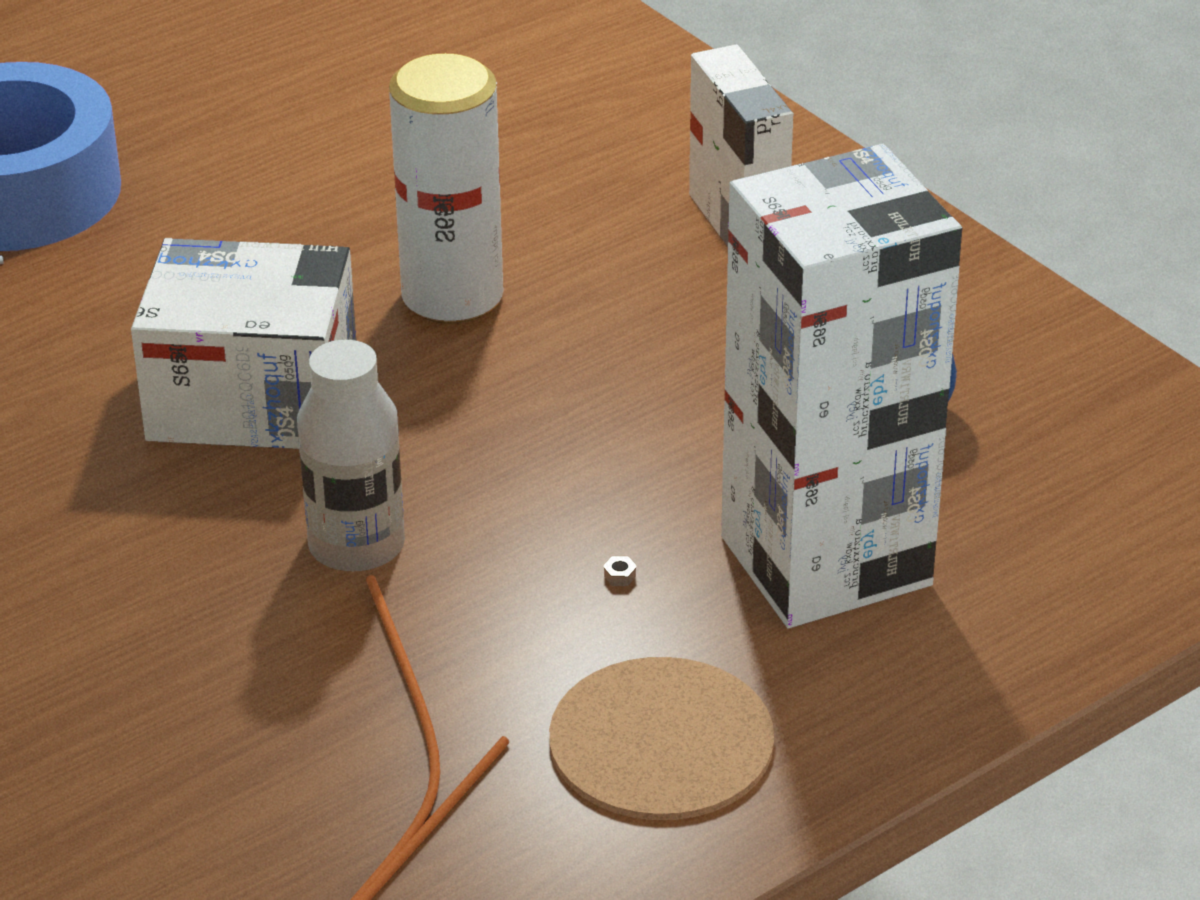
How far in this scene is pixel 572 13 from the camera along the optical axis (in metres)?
1.780

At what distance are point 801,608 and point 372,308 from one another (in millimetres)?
325

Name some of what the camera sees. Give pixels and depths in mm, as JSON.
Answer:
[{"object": "bottle", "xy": [350, 460], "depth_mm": 1341}]

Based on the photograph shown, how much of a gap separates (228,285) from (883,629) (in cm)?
36.1

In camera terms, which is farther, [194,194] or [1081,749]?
[194,194]

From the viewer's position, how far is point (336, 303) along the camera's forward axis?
4.720 feet

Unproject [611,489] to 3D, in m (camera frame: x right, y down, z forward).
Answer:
(0.006, 0.019, 1.428)

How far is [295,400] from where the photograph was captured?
56.48 inches

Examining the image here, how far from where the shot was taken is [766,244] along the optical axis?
1255 millimetres

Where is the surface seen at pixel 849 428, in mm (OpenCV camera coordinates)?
(108, -9, 1289)

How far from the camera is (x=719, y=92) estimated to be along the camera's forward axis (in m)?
1.543

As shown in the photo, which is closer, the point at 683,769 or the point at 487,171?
the point at 683,769

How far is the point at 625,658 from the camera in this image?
1334 millimetres

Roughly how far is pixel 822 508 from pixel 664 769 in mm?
137

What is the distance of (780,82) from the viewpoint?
2990 millimetres

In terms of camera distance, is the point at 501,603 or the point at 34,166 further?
the point at 34,166

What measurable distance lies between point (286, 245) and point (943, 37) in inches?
66.82

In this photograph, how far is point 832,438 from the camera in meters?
1.288
